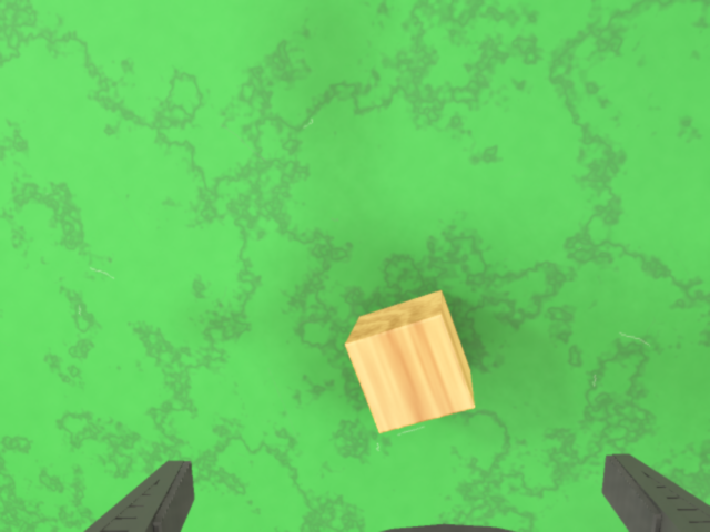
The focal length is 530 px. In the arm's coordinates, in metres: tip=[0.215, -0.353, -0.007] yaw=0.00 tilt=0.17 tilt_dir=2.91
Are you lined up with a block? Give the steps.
Block: at (411, 362)
Where the gripper would land: (410, 389)
Gap right in the image ~ 0.000 m
Gap up in the image ~ 0.009 m
Image right, in the arm's axes = (cos(yaw), sin(yaw)) = (cos(0.00), sin(0.00)) = (1.000, 0.000)
Image up, in the arm's axes = (-sin(yaw), cos(yaw)) = (0.000, 1.000)
Move = gap right * image right + gap up * image up = 0.000 * (1.000, 0.000) + 0.009 * (0.000, 1.000) = (0.000, 0.009) m
New position = tip + move = (0.215, -0.353) + (0.000, 0.009) = (0.215, -0.344) m
Length of the move = sqrt(0.000**2 + 0.009**2) = 0.009 m
Lined up (within 0.02 m)? 0.009 < 0.02, so yes
